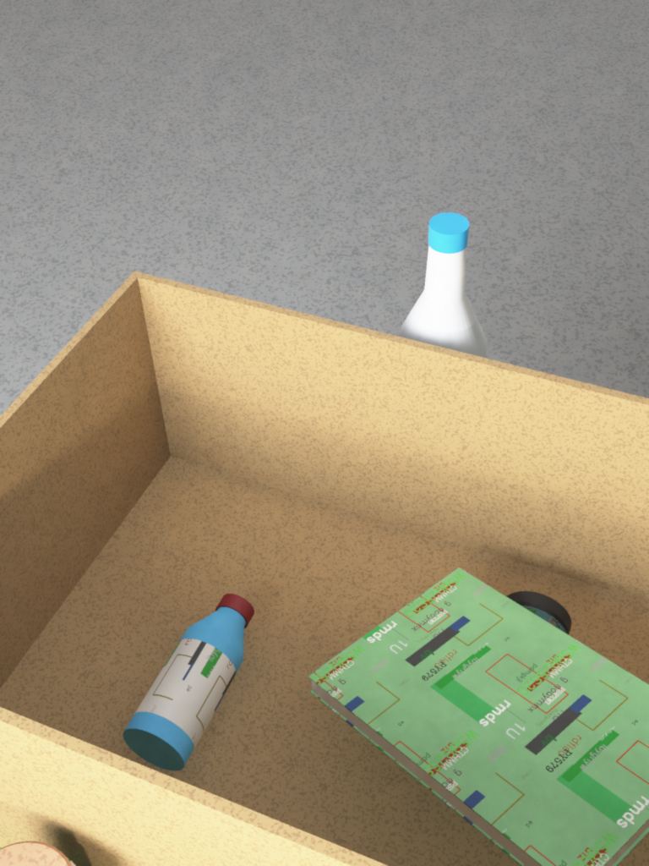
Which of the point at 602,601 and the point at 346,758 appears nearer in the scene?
the point at 346,758

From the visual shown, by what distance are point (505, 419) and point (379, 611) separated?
204mm

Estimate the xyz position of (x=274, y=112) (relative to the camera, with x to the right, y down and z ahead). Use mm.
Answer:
(-145, -923, 3020)

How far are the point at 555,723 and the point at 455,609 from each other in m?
0.13

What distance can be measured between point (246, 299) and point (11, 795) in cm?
41.3

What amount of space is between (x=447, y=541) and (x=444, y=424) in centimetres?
14.4

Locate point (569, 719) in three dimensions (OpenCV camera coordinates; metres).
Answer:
(0.169, 0.197, 0.722)

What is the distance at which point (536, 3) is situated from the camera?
3.51 meters

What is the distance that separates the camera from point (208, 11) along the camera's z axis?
3.54 m

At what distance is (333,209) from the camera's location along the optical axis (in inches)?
104.47

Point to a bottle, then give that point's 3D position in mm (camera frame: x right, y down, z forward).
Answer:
(190, 687), at (-101, 192, 793)

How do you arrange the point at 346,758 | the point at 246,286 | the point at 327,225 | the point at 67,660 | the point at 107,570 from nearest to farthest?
the point at 346,758 < the point at 67,660 < the point at 107,570 < the point at 246,286 < the point at 327,225

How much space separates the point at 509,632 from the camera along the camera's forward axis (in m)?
0.79

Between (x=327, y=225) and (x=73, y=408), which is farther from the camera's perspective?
(x=327, y=225)

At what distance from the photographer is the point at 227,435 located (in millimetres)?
981

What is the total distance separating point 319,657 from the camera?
86.8 cm

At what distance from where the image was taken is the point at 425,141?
2882mm

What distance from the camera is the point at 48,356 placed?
2.27 metres
